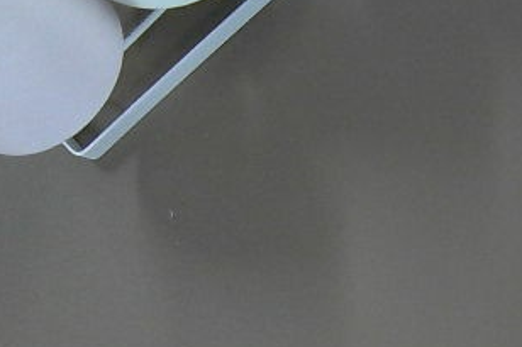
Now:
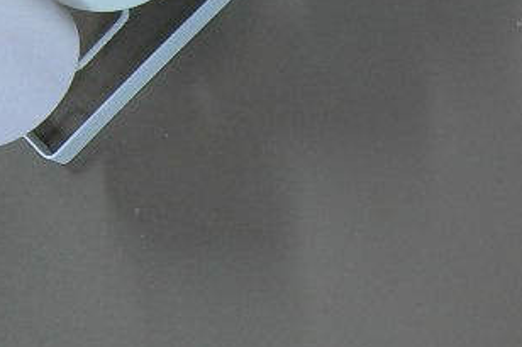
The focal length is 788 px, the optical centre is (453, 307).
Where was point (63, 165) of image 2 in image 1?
[92, 160]
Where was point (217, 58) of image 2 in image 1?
[266, 52]
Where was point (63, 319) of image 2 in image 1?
[89, 327]
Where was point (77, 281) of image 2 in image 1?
[104, 288]
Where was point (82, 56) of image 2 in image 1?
[123, 47]
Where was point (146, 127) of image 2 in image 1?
[185, 124]
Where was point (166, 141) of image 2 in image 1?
[207, 141]
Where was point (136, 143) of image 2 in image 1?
[173, 140]
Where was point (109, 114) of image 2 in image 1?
[145, 108]
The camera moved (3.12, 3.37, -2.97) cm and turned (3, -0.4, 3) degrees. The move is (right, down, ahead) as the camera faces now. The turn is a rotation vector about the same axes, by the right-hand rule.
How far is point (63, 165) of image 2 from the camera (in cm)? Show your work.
Same point in image 1: (92, 160)
Lens distortion: small
Without the rotation = (92, 160) rotated by (-3, 0.4, -3) degrees = (95, 221)
Shift in y = 221 - 165 = 56 px
Pixels from centre = 221 - 307 = -86 px
Depth = (focal length * move down - pixels from centre * move ahead) / shift = (788 * 3.37 - (-86) * (-2.97)) / 56 = (2655.56 - 255.42) / 56 = 2400.14 / 56 = 42.9 cm
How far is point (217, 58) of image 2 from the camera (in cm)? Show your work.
Same point in image 1: (266, 52)
Lens distortion: small
Without the rotation = (266, 52) rotated by (-3, 0.4, -3) degrees = (263, 107)
Shift in y = 107 - 58 = 49 px
Pixels from centre = 107 - 307 = -200 px
Depth = (focal length * move down - pixels from centre * move ahead) / shift = (788 * 3.37 - (-200) * (-2.97)) / 49 = (2655.56 - 594) / 49 = 2061.56 / 49 = 42.1 cm
